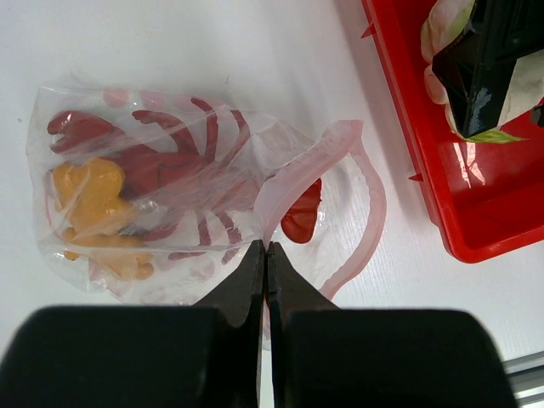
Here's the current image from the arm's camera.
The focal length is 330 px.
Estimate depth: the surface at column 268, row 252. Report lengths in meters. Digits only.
0.131

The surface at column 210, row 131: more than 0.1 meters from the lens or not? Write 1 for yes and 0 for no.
1

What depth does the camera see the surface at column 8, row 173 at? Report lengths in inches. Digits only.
13.7

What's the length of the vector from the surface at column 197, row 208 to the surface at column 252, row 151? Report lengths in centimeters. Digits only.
7.8

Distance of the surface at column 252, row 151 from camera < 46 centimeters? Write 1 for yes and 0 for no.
1

